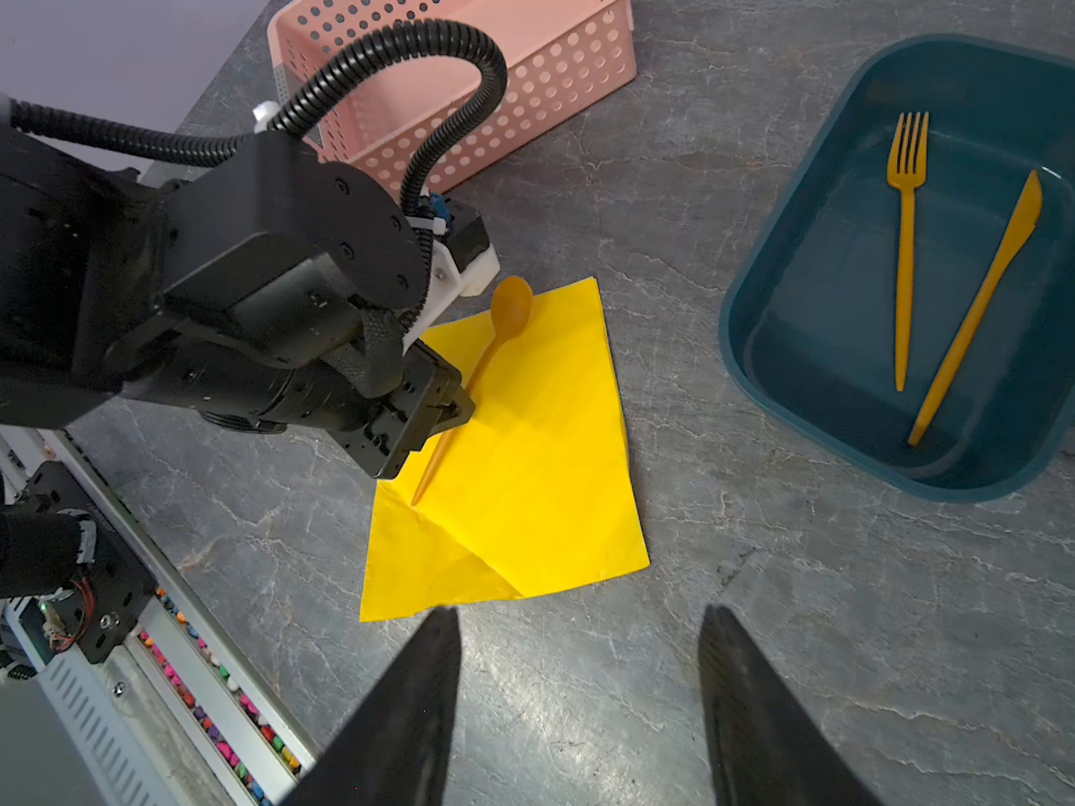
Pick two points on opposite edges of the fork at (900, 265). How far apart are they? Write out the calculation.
True size ≈ 16.5 cm
Opposite edges: (895, 365), (909, 114)
Size in pixels = √((909 - 895)² + (365 - 114)²) = 251 px
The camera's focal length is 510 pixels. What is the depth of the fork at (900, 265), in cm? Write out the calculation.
Distance from the camera = focal length · true size / size in pixels = 510 · 16.5 / 251 = 33.5 cm
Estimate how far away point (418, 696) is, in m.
0.072
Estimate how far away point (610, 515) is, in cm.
33.0
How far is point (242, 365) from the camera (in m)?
0.199
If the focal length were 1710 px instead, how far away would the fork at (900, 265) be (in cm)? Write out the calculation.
Distance from the camera = focal length · true size / size in pixels = 1710 · 16.5 / 251 = 112.4 cm
